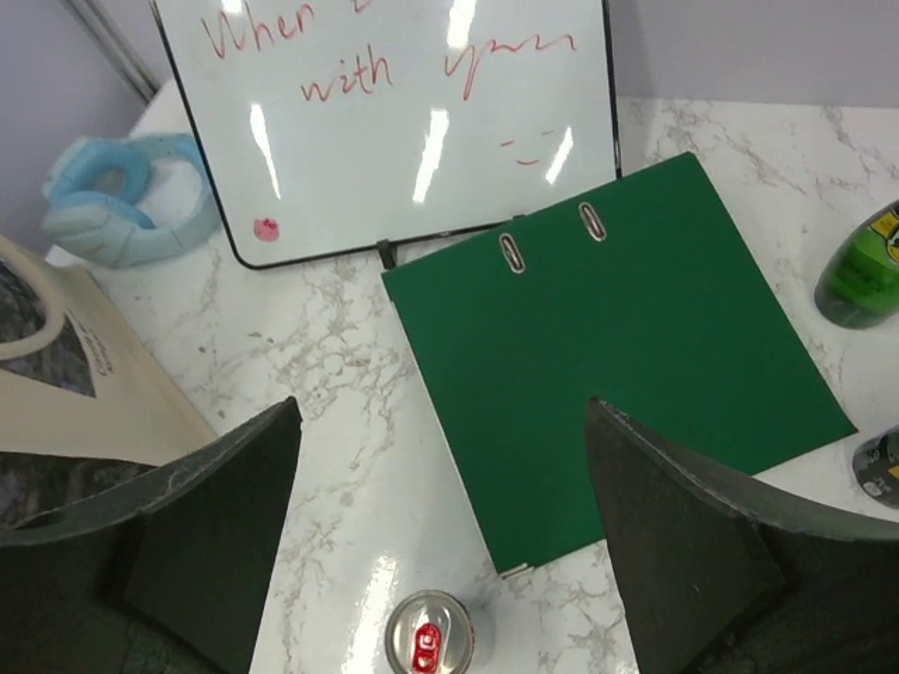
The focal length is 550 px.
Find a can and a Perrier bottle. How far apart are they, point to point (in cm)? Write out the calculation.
Can: pixel (429, 639), depth ≈ 30.9 cm
Perrier bottle: pixel (857, 294), depth ≈ 44.7 cm
Gap across the image ≈ 40.6 cm
Depth gap = 44.7 − 30.9 = 13.8 cm
Distance = √(gap across the image² + depth gap²) = √(40.6² + 13.8²) = 42.9 cm
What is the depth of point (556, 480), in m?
0.45
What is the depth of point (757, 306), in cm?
47.3
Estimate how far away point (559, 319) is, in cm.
48.1
